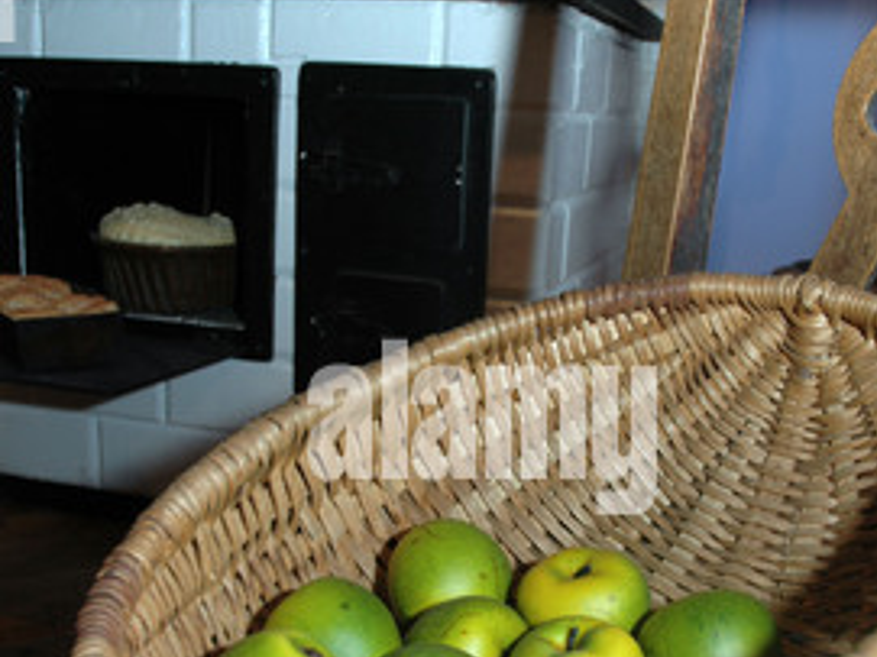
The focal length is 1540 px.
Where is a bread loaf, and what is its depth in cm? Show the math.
Position in the image: (166, 228)
Edges: (98, 224), (234, 234)
Size in pixels = √((234 - 98)² + (234 - 224)²) = 136 px
Actual size ≈ 16.3 cm
Distance from the camera = focal length · actual size / size in pixels = 1540 · 16.3 / 136 = 184.6 cm
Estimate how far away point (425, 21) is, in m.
1.693
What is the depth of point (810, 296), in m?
0.936
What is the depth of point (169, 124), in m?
2.017
